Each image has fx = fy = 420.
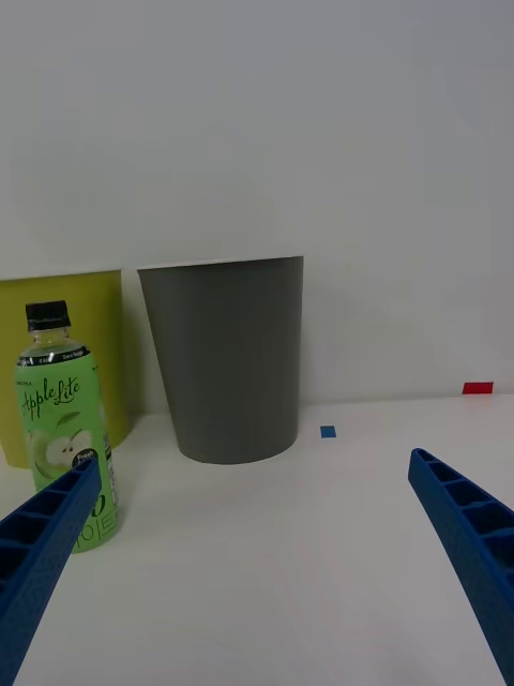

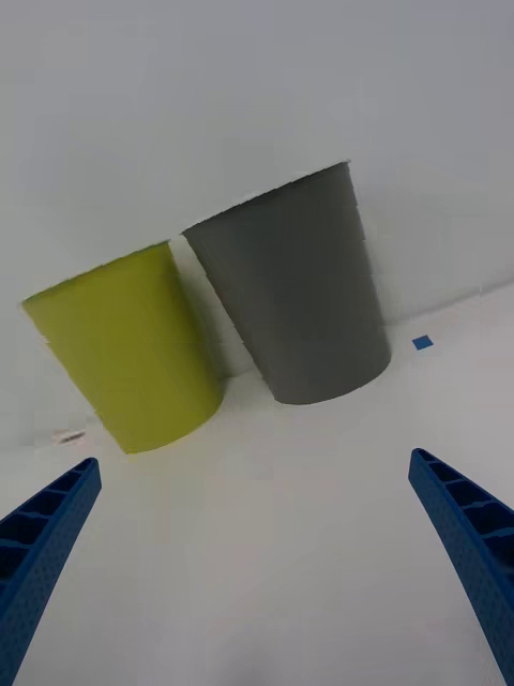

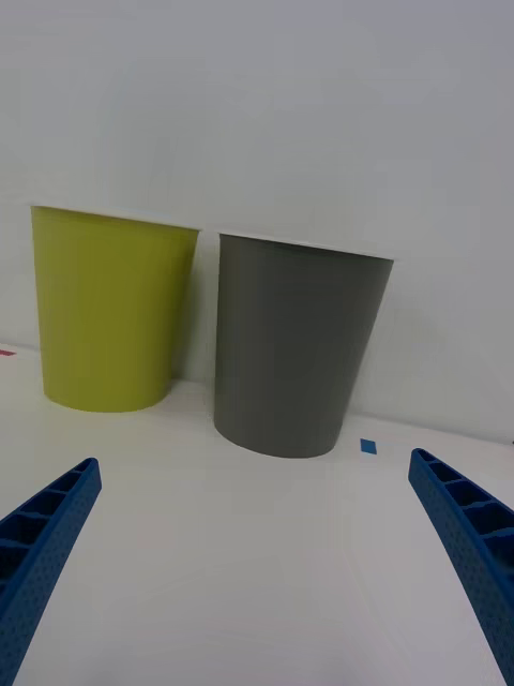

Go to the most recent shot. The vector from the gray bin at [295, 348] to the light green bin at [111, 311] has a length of 8.2 inches.
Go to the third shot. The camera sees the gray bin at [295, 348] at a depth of 16.7 inches.
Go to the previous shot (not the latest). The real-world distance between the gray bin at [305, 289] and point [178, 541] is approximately 10.1 inches.
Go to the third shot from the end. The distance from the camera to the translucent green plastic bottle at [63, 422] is 12.7 inches.
